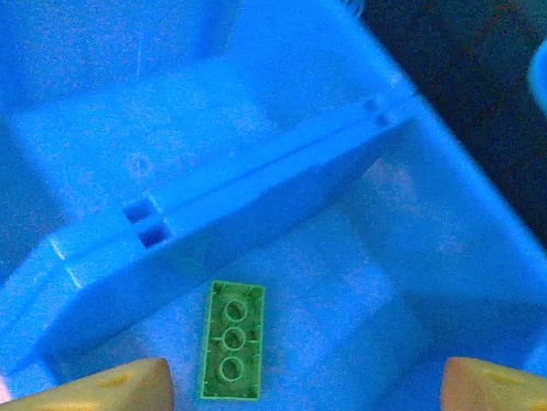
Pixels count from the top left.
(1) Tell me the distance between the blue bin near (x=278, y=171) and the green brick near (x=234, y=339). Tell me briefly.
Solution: The distance is about 10.9 centimetres.
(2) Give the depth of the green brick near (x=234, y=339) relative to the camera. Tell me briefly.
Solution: It's about 24.5 centimetres away.
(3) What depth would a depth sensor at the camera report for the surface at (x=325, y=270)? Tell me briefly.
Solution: It's about 30.1 centimetres away.
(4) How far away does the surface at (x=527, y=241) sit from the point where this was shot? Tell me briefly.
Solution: That's 22.6 centimetres.
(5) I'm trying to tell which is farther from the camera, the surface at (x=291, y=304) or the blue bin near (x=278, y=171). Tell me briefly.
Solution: The surface at (x=291, y=304) is the farther one.
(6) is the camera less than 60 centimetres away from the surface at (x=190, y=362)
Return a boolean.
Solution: True
